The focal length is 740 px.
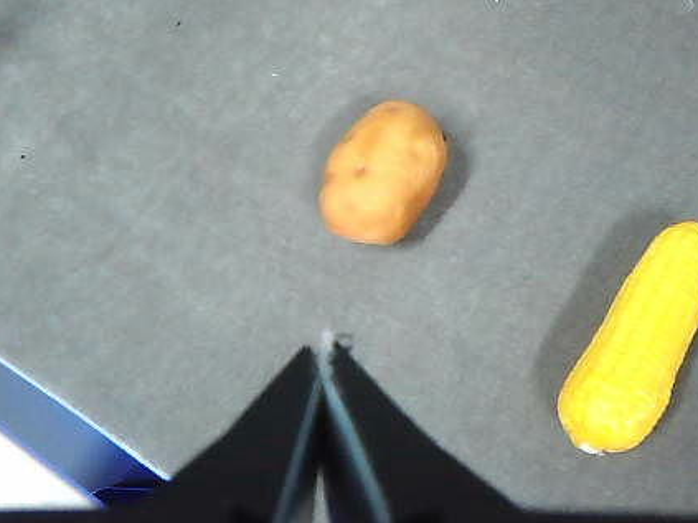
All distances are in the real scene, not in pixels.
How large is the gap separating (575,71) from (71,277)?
0.345 m

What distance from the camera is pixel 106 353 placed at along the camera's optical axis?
441 mm

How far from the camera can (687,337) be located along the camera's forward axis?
376mm

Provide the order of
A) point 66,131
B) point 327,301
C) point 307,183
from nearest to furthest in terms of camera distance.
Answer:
point 327,301
point 307,183
point 66,131

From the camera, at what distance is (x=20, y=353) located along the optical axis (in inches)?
17.57

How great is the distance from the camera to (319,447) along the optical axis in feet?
0.379

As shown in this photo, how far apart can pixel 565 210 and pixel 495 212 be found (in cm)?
4.0

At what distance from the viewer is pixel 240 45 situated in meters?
0.517

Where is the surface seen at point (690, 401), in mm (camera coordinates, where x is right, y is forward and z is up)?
(175, 394, -72)

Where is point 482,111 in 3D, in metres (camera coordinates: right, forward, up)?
(0.085, 0.474, 0.096)

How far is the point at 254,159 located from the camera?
0.481 m

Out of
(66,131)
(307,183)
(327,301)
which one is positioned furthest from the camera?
(66,131)

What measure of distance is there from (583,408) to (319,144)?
0.747 ft

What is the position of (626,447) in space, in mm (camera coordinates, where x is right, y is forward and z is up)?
(131, 364, -88)

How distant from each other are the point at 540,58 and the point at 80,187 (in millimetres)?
314

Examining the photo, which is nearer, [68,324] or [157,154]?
[68,324]

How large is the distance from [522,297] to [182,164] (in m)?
0.232

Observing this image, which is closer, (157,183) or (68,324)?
(68,324)

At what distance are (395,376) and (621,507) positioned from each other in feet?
0.419

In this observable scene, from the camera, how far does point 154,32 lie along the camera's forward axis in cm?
53.0

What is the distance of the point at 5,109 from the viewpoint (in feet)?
1.704

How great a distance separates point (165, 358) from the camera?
0.435 m

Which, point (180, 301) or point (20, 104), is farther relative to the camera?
point (20, 104)
